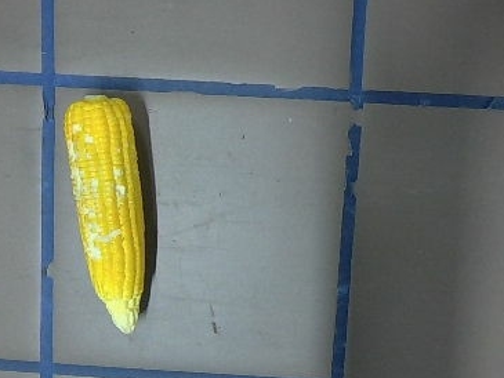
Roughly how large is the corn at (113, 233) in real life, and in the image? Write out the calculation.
Real span ≈ 18.0 cm
Edges: (93, 97), (128, 332)
Span in the image = √((128 − 93)² + (332 − 97)²) = 238 px
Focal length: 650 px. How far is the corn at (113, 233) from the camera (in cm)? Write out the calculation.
Distance from the camera = focal length × real span ÷ span in the image = 650 × 18.0 ÷ 238 = 49.2 cm
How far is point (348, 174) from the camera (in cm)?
49.6
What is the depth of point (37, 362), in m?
0.527
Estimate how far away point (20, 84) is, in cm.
49.3
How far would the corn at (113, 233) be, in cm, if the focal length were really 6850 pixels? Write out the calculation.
Distance from the camera = focal length × real span ÷ span in the image = 6850 × 18.0 ÷ 238 = 518.1 cm
